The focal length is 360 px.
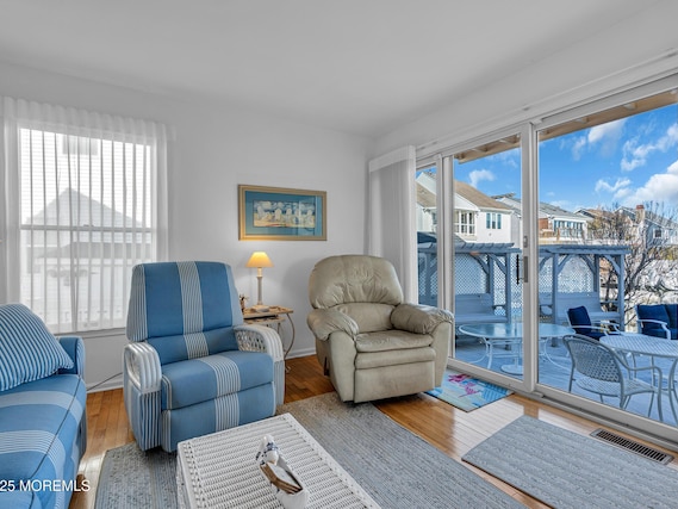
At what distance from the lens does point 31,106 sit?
2.80m

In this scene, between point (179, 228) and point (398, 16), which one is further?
point (179, 228)

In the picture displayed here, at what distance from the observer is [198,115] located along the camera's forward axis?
346cm

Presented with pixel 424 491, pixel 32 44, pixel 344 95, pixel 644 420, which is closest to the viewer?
pixel 424 491

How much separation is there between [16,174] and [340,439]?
301 cm

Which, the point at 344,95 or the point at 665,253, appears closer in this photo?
the point at 665,253

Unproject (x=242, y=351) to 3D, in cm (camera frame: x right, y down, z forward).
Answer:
(-65, 65, 247)

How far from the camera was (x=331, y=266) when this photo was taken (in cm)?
339

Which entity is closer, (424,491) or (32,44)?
(424,491)

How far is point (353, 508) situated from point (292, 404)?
171 cm

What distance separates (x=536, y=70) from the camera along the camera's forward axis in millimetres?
2616

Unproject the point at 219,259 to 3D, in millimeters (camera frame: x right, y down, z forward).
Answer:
(-1158, 45, 3567)

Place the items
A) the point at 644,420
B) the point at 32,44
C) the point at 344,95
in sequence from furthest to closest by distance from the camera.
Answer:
the point at 344,95, the point at 32,44, the point at 644,420

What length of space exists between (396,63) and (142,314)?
2.53 meters

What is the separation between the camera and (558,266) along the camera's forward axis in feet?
8.78

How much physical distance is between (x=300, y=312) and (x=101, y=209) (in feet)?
6.79

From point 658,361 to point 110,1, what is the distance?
151 inches

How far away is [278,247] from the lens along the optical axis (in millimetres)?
3870

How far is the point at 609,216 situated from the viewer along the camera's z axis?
2.39 m

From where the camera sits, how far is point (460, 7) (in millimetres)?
2081

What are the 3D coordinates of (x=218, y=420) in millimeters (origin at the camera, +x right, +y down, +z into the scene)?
(-677, 934, 2063)

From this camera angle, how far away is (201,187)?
3485 millimetres

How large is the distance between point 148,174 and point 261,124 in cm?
121
